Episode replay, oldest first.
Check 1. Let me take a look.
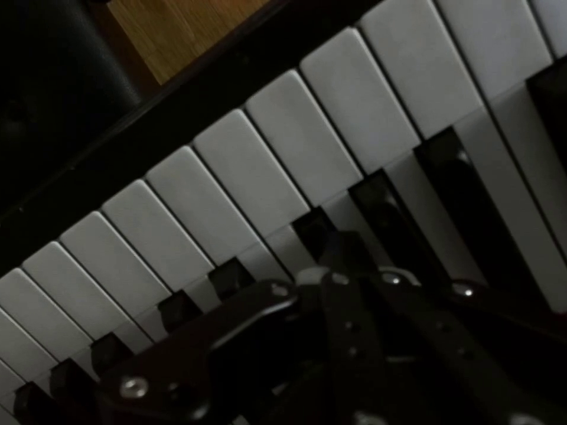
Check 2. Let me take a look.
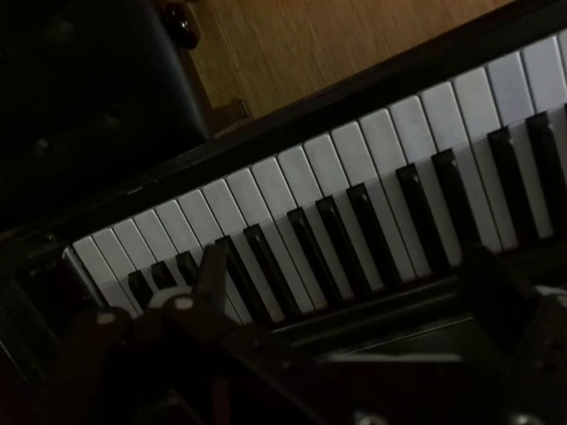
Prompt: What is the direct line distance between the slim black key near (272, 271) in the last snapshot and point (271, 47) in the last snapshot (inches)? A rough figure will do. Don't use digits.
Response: Thirty-one inches.

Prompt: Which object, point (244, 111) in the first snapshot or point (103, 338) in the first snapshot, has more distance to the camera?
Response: Point (103, 338) in the first snapshot.

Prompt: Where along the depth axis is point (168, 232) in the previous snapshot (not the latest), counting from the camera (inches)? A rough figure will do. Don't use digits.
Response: Seven inches.

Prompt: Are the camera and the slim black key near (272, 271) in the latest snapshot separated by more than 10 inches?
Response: Yes.

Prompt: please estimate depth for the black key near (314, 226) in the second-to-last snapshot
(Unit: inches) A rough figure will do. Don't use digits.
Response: Seven inches.

